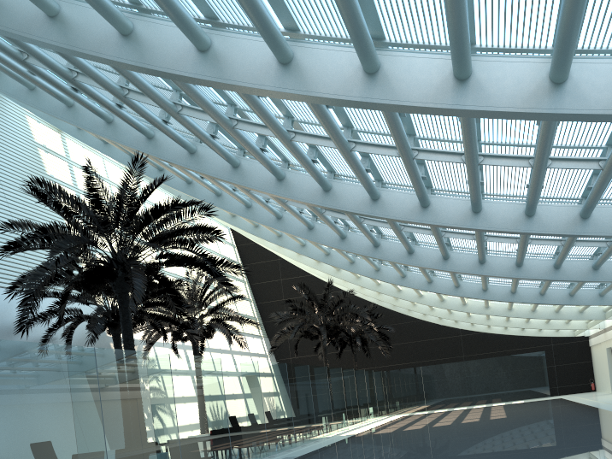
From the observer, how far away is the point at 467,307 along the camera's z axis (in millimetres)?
31444

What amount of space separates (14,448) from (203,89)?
5.86m

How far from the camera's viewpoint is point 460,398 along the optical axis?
136 feet

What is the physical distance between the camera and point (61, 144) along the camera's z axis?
3019 centimetres

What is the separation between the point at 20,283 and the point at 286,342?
1202 inches

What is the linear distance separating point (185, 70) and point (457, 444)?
1111 cm

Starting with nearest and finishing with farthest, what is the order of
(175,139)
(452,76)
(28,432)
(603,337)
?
(452,76) < (28,432) < (175,139) < (603,337)

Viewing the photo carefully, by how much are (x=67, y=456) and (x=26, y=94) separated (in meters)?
8.74

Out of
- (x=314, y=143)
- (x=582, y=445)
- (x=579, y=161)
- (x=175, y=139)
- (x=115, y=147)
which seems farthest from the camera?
(x=115, y=147)

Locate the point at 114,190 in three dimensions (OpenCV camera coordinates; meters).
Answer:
(-8.09, -1.54, 33.21)

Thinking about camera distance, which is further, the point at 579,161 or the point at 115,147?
the point at 115,147

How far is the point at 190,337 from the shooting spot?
1086 inches

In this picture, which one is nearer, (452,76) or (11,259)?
(452,76)

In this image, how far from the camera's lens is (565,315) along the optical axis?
30.4m

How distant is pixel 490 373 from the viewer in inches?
1632

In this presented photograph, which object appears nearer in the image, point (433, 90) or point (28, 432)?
point (433, 90)

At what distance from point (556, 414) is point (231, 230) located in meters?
28.3

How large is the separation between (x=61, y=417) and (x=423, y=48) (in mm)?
7128

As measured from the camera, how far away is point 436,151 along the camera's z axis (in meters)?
11.3

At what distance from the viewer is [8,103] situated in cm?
2758

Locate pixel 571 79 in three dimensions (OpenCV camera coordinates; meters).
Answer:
(2.65, -1.46, 7.78)

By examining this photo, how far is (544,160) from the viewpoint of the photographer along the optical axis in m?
10.3

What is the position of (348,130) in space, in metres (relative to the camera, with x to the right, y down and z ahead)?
(0.64, -1.43, 11.67)
